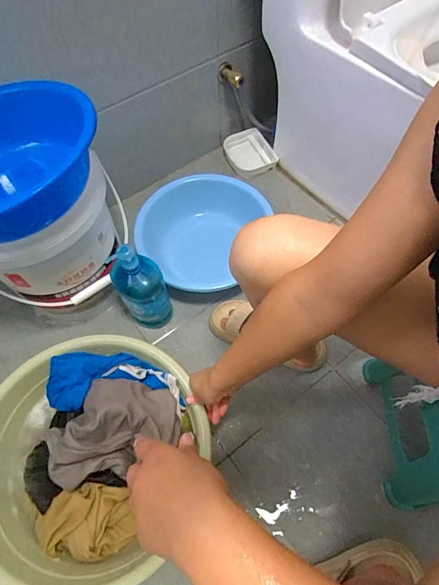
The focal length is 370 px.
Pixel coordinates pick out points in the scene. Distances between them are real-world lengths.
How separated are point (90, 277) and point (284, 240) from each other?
1.584ft

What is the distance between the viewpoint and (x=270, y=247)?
0.42 m

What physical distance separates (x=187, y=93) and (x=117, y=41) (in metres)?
0.21

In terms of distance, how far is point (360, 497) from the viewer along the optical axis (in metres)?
0.70

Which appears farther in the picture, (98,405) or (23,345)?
(23,345)

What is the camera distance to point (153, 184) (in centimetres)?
106.0

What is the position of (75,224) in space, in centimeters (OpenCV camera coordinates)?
(-24.6, -11.6, 64.1)

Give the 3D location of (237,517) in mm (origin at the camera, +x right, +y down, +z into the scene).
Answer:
(12, 148, 246)

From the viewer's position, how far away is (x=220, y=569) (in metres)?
0.23

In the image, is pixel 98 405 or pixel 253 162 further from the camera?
pixel 253 162

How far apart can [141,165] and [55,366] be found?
625 mm

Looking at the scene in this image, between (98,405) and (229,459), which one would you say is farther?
(229,459)

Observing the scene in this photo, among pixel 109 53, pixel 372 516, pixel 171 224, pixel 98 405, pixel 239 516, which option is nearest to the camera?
pixel 239 516

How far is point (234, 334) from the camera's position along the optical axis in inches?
32.35

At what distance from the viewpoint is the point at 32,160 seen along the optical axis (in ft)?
2.25

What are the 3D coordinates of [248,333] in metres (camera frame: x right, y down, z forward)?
(0.036, 0.051, 0.461)

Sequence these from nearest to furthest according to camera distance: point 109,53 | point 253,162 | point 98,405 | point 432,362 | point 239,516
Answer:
1. point 239,516
2. point 432,362
3. point 98,405
4. point 109,53
5. point 253,162

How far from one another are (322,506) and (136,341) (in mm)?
461

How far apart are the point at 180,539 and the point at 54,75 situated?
2.718 feet

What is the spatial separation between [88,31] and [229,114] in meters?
0.46

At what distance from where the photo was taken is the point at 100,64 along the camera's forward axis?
2.601 feet

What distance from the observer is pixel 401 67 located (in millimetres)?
650

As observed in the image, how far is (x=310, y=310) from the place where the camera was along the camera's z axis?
1.282ft
